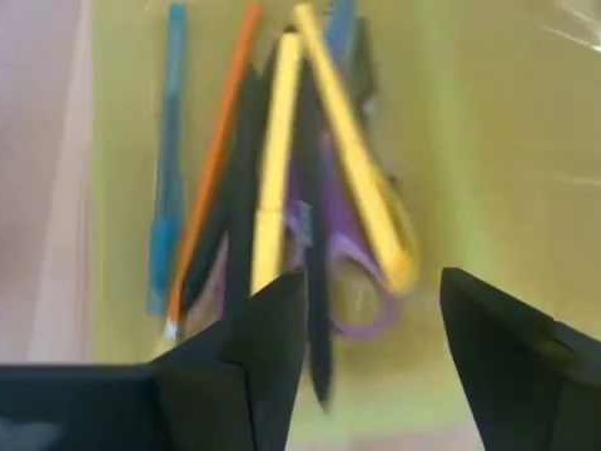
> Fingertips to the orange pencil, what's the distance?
9.9 cm
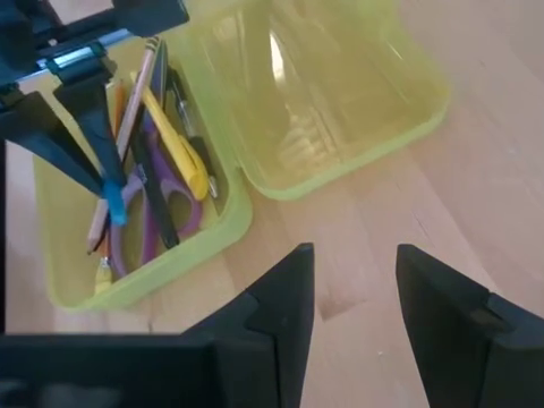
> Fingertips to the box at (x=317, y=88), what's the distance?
19.8 cm
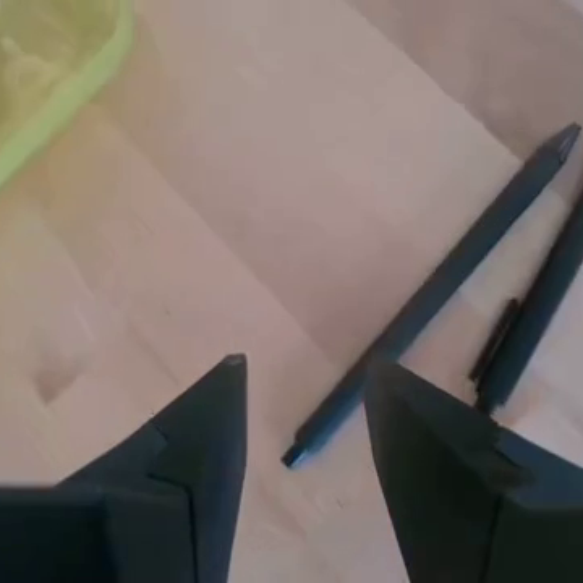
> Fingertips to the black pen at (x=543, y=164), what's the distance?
11.9 cm
